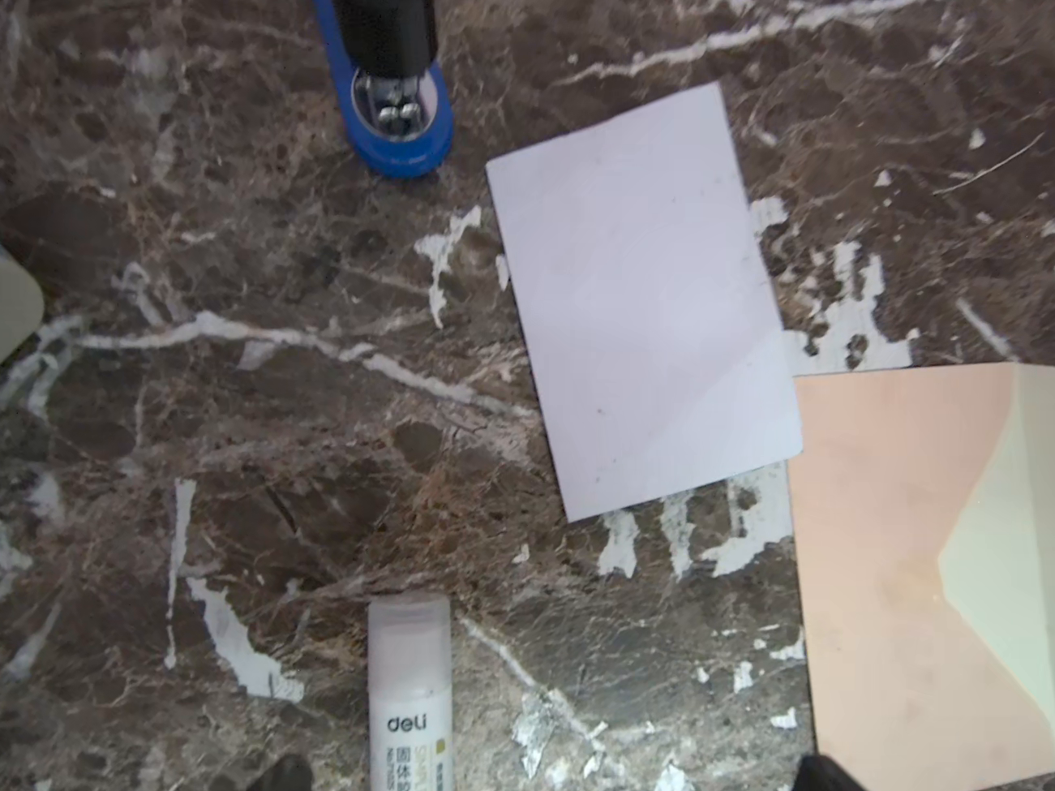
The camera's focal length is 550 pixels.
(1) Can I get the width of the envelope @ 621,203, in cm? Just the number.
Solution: 8.6
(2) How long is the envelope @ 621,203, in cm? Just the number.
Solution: 12.5
